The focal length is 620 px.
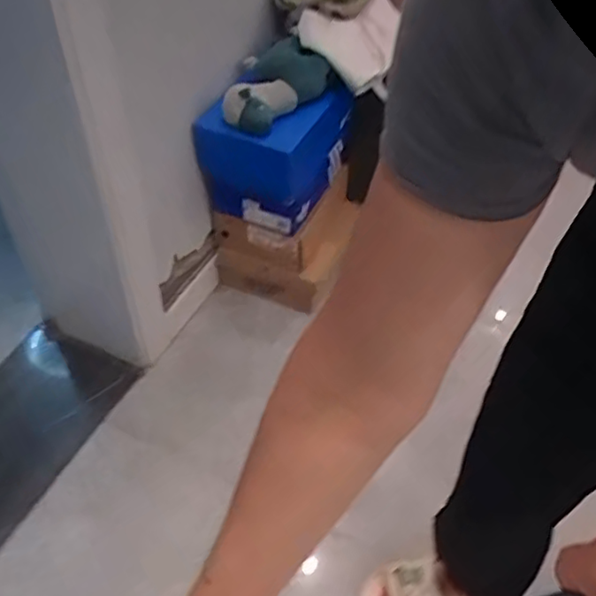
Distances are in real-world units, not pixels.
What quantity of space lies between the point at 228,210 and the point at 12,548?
73.4 cm

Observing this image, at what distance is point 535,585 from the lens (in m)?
0.858

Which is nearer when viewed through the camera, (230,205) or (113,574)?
(113,574)

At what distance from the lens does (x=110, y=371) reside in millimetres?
1273

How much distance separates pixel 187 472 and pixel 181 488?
0.033 meters

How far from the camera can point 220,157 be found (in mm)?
1206

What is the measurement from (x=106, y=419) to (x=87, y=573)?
0.276 meters

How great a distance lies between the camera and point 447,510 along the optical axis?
0.796 metres

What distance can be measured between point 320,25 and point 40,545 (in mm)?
1078

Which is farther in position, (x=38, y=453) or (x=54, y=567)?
(x=38, y=453)

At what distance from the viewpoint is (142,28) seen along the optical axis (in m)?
0.985

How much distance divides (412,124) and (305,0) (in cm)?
112.4

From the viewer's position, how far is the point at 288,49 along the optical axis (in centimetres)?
120.1

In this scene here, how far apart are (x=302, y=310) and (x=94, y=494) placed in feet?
1.838

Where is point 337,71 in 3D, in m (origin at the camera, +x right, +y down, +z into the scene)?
(0.076, -0.438, 1.205)

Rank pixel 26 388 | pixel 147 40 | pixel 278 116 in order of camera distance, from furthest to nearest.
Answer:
pixel 26 388 > pixel 278 116 > pixel 147 40

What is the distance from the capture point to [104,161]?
1006 mm

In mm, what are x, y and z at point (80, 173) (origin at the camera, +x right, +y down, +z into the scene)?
(-338, -193, 971)

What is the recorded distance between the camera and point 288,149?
3.711ft

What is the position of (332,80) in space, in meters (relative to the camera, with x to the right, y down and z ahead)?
(0.067, -0.418, 1.201)

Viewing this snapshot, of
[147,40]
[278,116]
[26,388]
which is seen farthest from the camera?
[26,388]

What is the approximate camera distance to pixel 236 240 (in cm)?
136.9

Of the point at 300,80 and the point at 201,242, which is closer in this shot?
the point at 300,80
